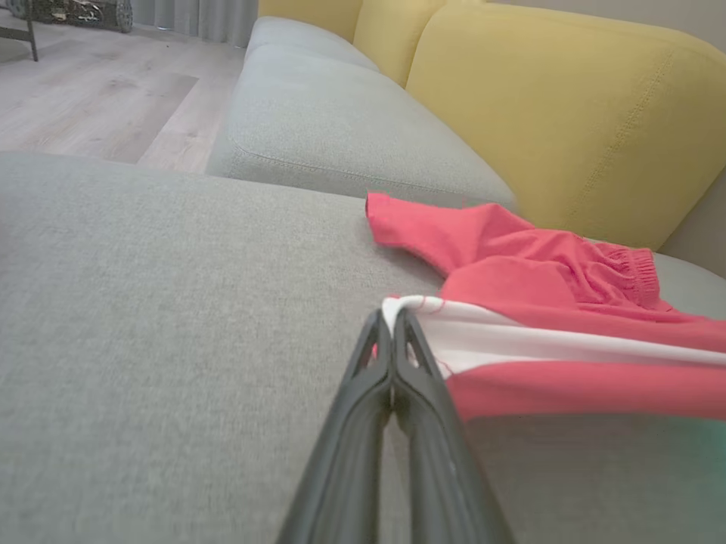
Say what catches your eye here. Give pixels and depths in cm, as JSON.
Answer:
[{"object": "garment", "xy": [556, 272], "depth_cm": 28.4}]

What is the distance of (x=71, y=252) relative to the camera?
0.239 m

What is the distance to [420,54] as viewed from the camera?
55.22 inches

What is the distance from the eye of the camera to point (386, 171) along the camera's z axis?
614mm

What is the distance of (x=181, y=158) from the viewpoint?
4.073 feet

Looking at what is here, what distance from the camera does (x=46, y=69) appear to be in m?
1.616

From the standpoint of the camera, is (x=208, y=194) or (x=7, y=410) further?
(x=208, y=194)

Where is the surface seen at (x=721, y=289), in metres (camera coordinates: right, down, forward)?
(0.535, 0.024, 0.500)

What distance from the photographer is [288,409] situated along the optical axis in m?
0.182

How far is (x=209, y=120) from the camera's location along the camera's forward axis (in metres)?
1.588

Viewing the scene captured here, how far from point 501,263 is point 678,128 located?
57.3 centimetres

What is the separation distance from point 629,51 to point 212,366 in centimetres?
78.2

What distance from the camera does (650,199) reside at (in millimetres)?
650

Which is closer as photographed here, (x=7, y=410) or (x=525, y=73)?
(x=7, y=410)

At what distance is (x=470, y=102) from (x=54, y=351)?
42.40 inches

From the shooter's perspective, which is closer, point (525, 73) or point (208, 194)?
point (208, 194)

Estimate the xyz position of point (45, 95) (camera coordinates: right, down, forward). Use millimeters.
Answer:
(-1154, -643, 1392)

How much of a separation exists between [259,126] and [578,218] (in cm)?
59.0
